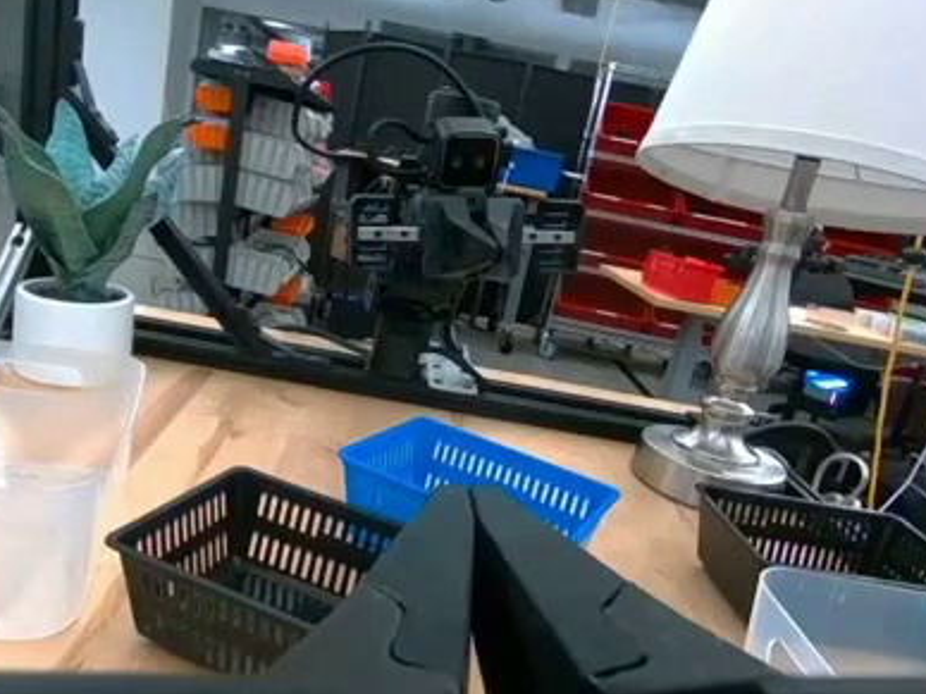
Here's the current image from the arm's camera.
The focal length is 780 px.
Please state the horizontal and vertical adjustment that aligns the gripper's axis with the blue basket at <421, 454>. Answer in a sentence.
It's 0.5in right and 7.3in down.
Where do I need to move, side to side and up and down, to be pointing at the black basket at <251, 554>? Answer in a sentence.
I'd say 3.4in left and 7.3in down.
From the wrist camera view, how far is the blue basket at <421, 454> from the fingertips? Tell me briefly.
Something like 17.4in.
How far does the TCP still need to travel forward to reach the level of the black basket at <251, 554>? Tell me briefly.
Roughly 10.8in.
